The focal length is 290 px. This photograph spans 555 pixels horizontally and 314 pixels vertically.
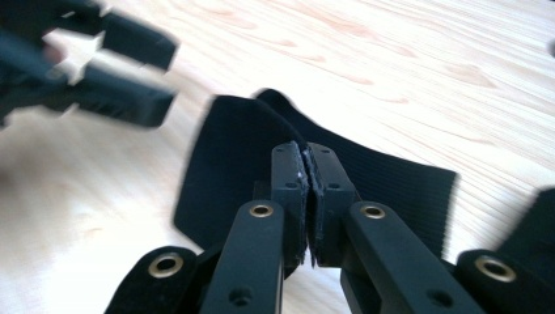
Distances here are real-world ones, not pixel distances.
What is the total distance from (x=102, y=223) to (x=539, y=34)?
0.406 metres

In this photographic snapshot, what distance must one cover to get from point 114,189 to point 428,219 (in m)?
0.199

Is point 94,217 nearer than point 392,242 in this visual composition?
No

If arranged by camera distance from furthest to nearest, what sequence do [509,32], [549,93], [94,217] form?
[509,32] > [549,93] > [94,217]

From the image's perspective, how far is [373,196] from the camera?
6.83 inches

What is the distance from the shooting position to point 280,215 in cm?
7.0

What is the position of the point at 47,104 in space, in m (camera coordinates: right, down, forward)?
(-0.089, -0.021, 0.110)

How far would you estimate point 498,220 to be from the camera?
169 mm

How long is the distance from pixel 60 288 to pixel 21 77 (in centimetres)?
11.8

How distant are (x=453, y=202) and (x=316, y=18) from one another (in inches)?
8.82

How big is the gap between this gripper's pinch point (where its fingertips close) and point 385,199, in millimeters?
84

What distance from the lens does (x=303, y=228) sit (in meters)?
0.080

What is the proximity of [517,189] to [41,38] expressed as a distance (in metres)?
0.292

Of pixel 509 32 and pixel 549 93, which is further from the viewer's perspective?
pixel 509 32

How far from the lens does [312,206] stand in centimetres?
8.5

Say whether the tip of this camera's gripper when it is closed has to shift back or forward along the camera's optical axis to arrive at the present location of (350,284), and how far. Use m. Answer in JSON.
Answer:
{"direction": "back", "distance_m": 0.041}

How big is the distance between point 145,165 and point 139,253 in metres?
0.063

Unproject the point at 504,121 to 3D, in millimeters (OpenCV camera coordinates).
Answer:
(172, -27, 213)

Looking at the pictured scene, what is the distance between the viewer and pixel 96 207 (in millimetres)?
184

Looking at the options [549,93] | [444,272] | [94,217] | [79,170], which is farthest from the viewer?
[549,93]

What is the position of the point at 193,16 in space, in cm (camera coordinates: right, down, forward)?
(-9.2, -15.5, 31.2)

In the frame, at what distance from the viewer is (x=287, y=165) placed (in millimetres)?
89

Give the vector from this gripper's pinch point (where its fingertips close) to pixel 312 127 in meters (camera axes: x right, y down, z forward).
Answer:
(0.017, -0.028, 0.101)

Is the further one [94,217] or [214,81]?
[214,81]

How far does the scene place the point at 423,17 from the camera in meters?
0.295

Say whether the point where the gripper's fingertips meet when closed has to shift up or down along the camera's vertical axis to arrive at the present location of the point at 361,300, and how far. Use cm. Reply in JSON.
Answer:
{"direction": "down", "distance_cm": 2.6}

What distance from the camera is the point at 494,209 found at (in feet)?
0.568
